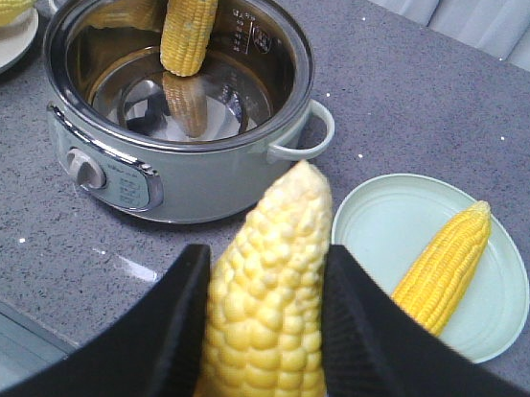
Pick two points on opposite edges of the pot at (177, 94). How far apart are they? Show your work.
True size ≈ 22.3 cm
Edges: (50, 103), (311, 86)
Size in pixels = √((311 − 50)² + (103 − 86)²) = 262 px
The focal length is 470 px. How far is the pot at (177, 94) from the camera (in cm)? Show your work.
Distance = focal length × true size / size in pixels = 470 × 22.3 / 262 = 40.0 cm
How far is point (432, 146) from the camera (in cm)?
59.2
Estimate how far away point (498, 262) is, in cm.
48.6
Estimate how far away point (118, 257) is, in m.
0.444
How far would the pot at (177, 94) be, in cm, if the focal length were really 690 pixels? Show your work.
Distance = focal length × true size / size in pixels = 690 × 22.3 / 262 = 58.7 cm
